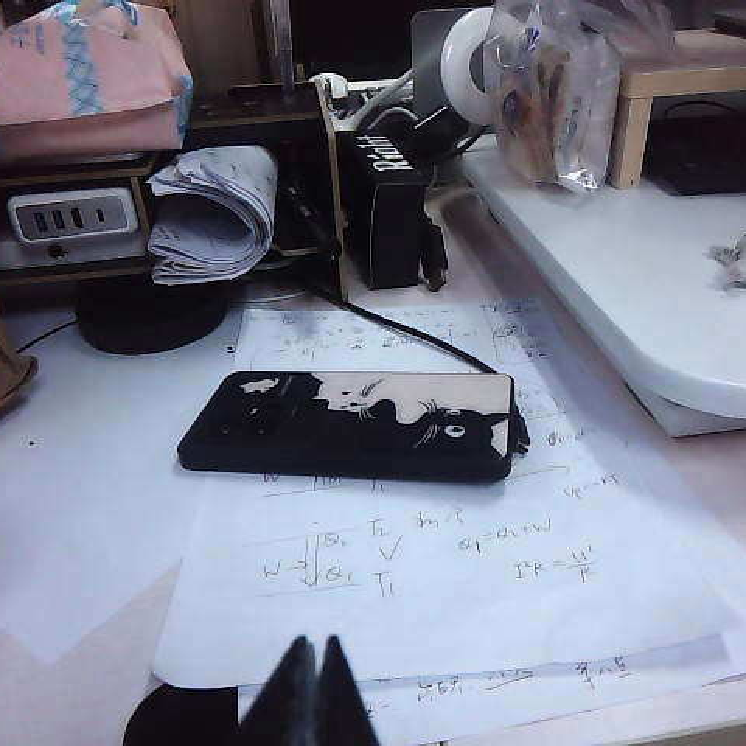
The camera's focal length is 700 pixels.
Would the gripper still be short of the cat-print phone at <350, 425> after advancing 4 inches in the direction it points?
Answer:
yep
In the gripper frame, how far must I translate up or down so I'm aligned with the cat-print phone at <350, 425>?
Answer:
5.1 inches down
